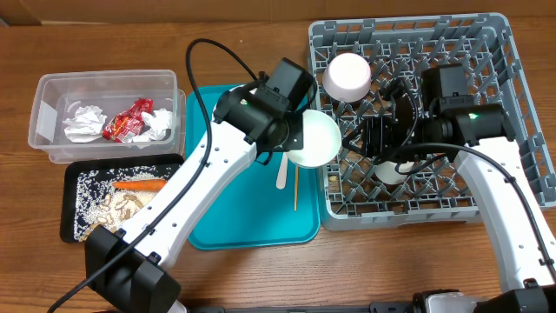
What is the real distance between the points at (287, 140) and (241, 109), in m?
0.19
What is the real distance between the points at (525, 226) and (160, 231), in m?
0.39
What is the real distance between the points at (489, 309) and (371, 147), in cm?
29.5
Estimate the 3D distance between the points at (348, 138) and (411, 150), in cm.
11.8
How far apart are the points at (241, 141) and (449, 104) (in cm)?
30.8
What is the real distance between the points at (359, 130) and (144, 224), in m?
0.40
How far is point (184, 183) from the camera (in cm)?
44.3
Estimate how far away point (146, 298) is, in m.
0.40
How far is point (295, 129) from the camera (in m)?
0.66
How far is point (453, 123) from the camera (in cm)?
51.0
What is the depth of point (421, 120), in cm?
62.0
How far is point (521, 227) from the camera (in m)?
0.43
